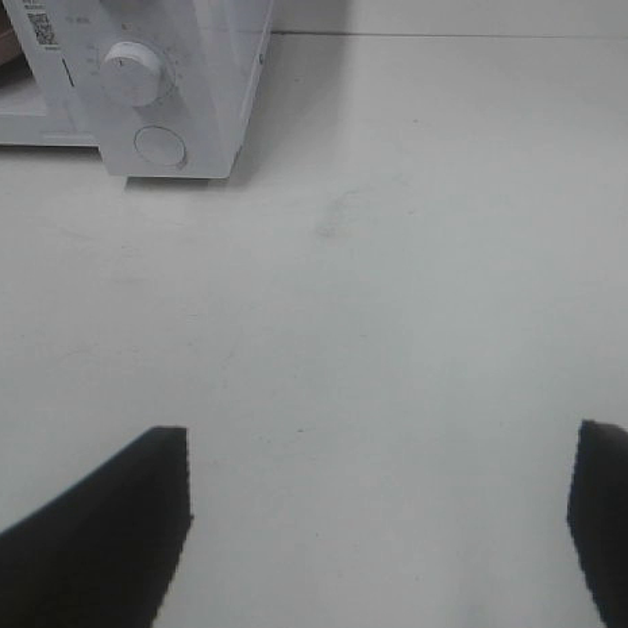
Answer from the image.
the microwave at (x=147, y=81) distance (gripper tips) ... 15.2 inches
